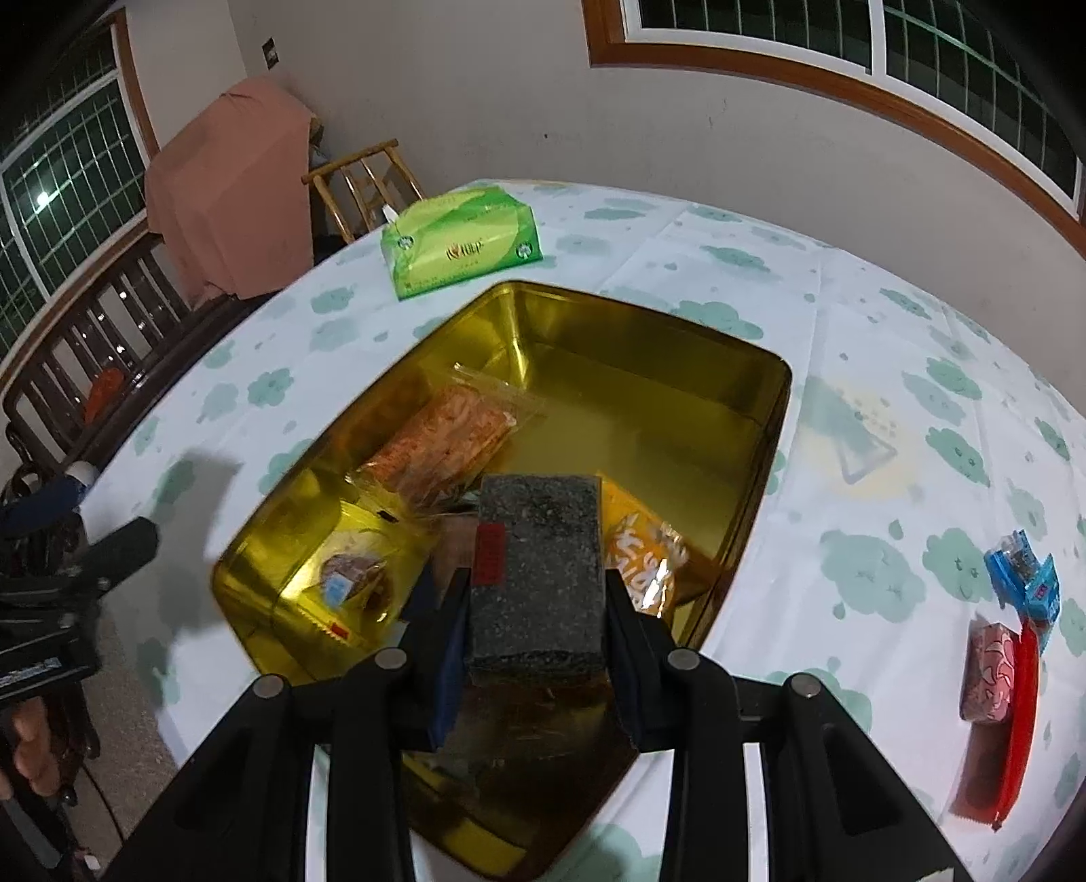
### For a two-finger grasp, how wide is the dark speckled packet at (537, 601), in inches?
Around 1.3 inches, I'd say.

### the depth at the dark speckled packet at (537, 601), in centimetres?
That's 9.9 centimetres.

